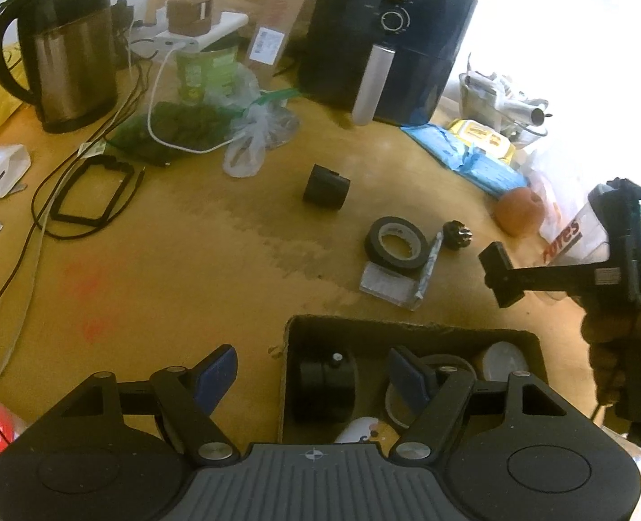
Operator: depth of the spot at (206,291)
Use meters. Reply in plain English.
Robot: It's 0.306 m away.
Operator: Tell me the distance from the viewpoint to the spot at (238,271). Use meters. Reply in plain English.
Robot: I'd say 0.326 m.
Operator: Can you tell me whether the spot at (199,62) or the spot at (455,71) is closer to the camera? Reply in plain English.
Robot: That's the spot at (199,62).
